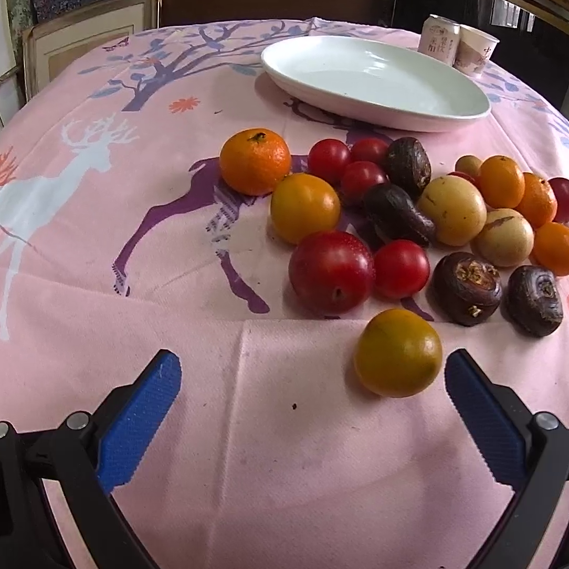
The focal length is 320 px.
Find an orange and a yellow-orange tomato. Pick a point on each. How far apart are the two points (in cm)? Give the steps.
Orange: pixel (256, 155), depth ≈ 17.8 cm
Yellow-orange tomato: pixel (501, 177), depth ≈ 17.8 cm
Gap in the image plane ≈ 15.5 cm
Depth gap = 17.8 − 17.8 = 0.0 cm
Total distance = √(gap in the image plane² + depth gap²) = √(15.5² + 0.0²) = 15.5 cm
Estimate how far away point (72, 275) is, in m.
0.150
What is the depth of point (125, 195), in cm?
19.4
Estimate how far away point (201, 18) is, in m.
0.884
